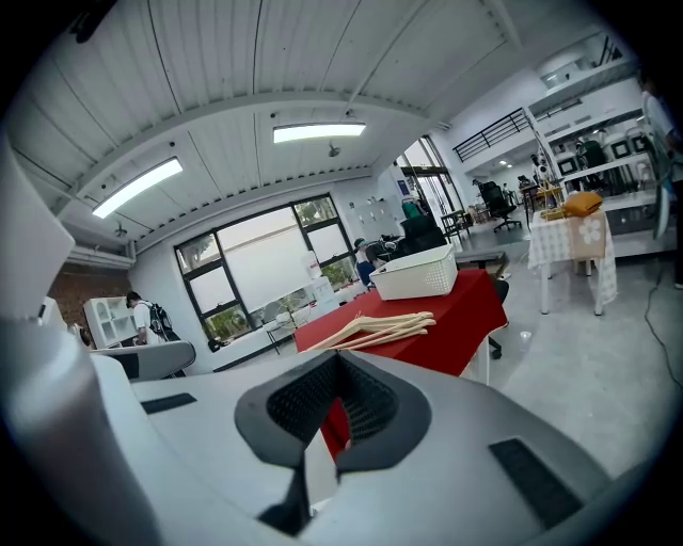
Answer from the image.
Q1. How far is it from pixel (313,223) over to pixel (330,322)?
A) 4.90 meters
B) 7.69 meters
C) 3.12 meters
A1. C

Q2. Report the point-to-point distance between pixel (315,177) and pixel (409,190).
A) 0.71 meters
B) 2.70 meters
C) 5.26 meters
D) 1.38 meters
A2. B

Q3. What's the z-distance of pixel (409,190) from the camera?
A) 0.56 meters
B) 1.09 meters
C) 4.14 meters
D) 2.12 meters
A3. C

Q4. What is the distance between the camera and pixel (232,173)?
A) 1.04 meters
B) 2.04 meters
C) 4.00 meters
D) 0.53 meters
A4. B

